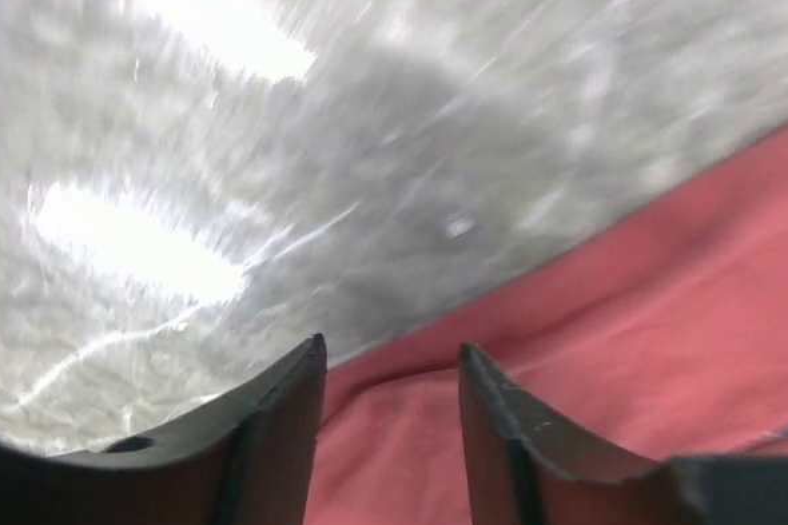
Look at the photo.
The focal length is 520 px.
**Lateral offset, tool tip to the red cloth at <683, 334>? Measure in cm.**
Estimate: 11.0 cm to the right.

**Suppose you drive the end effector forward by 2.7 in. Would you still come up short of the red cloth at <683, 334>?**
No.

